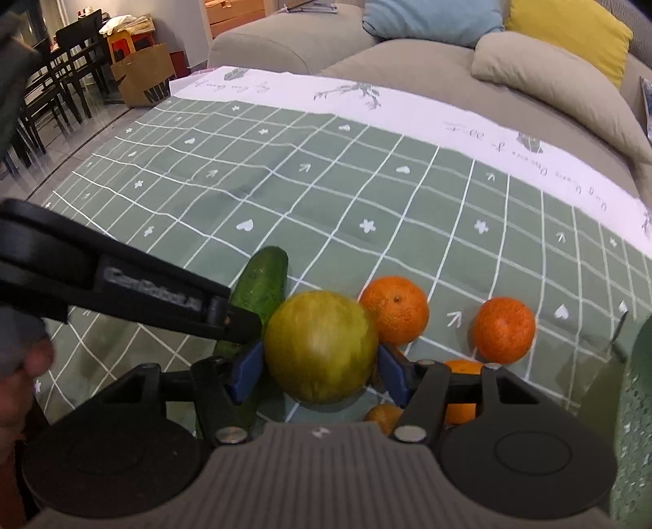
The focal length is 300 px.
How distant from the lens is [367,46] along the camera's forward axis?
67.3cm

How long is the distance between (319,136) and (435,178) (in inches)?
5.92

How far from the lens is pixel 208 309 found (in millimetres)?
96

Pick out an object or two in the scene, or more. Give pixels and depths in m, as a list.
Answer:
- green grid tablecloth (285, 195): 0.289 m
- yellow-green round fruit (320, 352): 0.139 m

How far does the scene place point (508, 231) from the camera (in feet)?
0.83

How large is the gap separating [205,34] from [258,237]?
2.23 m

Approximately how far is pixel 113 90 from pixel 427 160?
304.4 centimetres

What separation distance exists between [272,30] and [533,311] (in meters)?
0.75

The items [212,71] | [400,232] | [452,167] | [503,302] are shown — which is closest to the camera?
[503,302]

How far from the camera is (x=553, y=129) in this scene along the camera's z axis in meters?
0.38

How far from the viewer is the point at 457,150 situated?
0.33m

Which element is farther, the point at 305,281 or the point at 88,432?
the point at 305,281

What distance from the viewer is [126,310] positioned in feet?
0.23

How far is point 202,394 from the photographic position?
0.07m

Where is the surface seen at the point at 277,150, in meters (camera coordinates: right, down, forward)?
(-0.050, -0.145, 0.337)

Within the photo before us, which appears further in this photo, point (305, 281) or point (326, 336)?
point (305, 281)

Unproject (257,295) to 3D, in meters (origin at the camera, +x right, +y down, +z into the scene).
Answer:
(-0.040, 0.013, 0.192)

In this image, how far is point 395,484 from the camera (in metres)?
0.04
